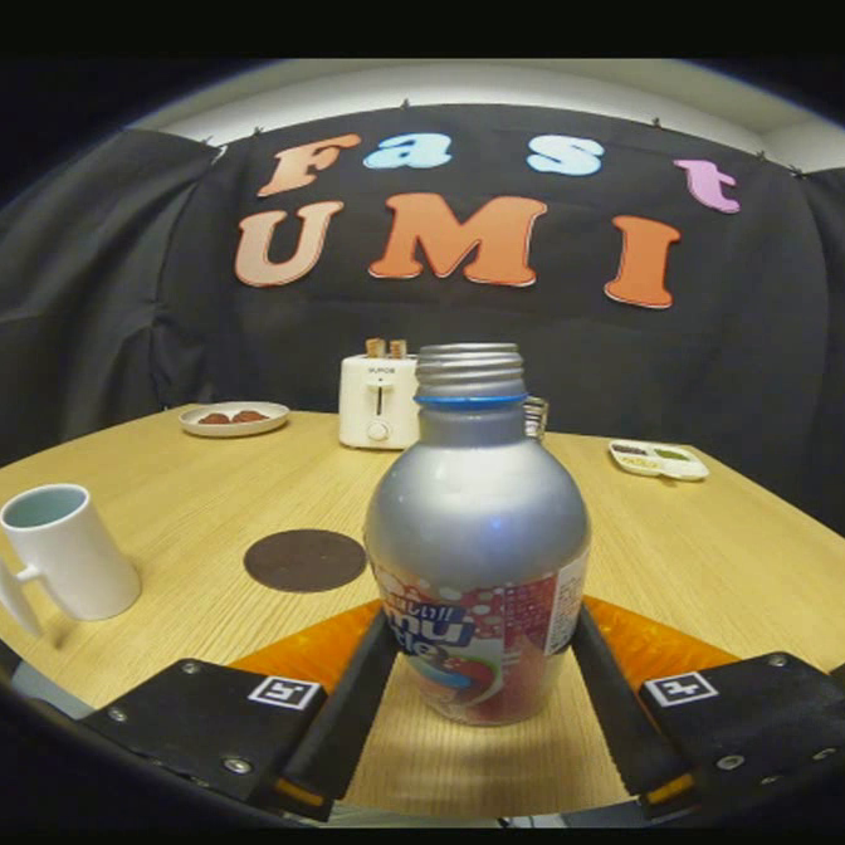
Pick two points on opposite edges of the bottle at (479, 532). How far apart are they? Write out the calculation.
True size ≈ 6.4 cm
Edge pixels: (366, 515), (588, 550)
Size in pixels = √((588 − 366)² + (550 − 515)²) = 225 px
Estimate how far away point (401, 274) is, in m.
0.885
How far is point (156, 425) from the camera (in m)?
0.654
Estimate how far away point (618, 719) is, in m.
0.074
